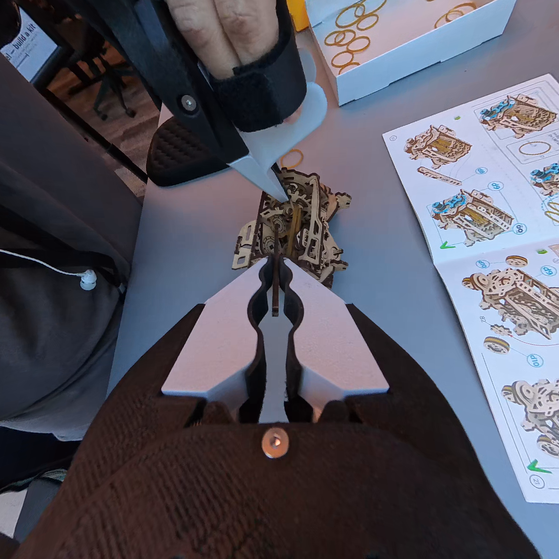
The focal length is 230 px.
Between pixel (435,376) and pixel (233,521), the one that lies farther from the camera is pixel (435,376).
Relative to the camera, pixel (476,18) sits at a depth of 22.3 centimetres.
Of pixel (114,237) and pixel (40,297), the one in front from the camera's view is pixel (40,297).
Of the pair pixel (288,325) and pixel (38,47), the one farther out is pixel (38,47).
